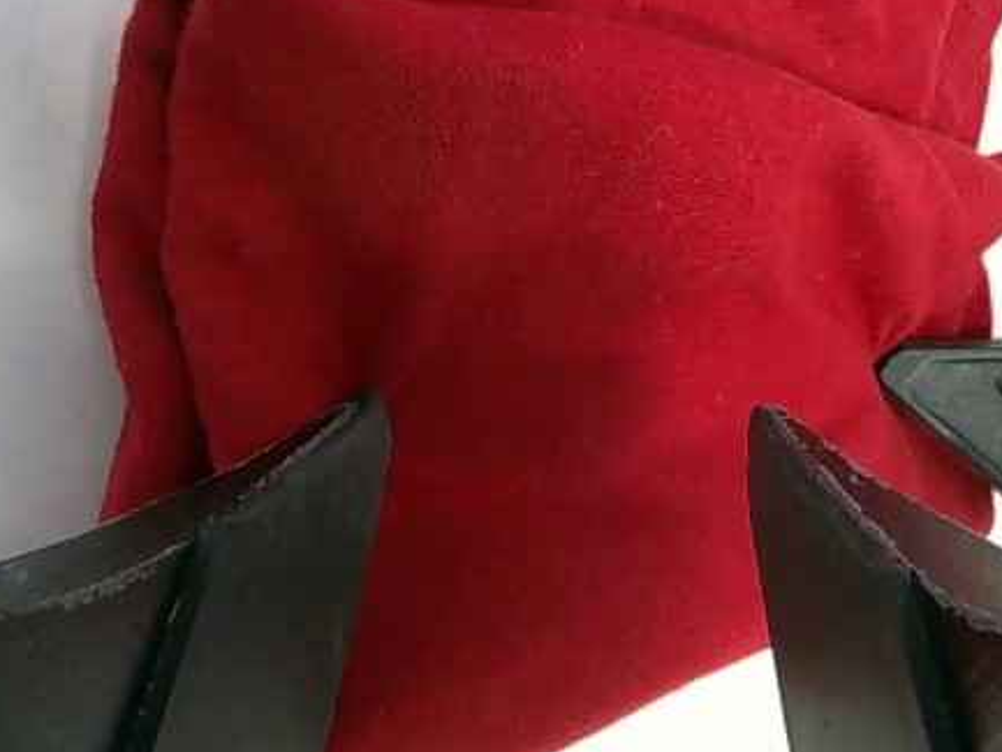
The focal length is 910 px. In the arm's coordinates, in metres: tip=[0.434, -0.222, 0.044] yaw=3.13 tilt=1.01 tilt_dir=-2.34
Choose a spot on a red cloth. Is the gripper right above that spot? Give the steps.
Red cloth: pixel (547, 105)
Going straight down, the gripper lands at: (507, 402)
Error right in the picture ≈ -0.006 m (measured in the arm's xy plane; from this camera angle, the point appears right of the landing spot)
Error up in the picture ≈ 0.051 m
Picture right, in the arm's axes = (cos(yaw), sin(yaw)) = (cos(3.13), sin(3.13)) = (-1.000, 0.012)
Picture up, in the arm's axes = (-sin(yaw), cos(yaw)) = (-0.012, -1.000)
Move = error right · picture right + error up · picture up = -0.006 · (-1.000, 0.012) + 0.051 · (-0.012, -1.000) = (0.005, -0.051) m
Target = tip + move = (0.434, -0.222) + (0.005, -0.051) = (0.439, -0.273) m
Length of the move = √(0.005² + (-0.051)²) = 0.051 m
Lined up (within 0.02 m)? 0.051 ≥ 0.02, so no
